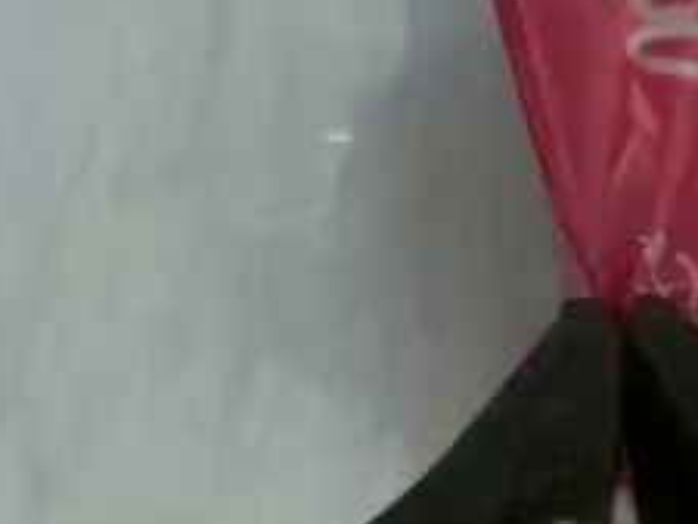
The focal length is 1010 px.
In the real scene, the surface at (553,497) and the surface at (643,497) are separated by 27 millimeters, point to point.
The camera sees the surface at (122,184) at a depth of 172 millimeters.
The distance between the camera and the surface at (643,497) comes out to 86 millimeters.
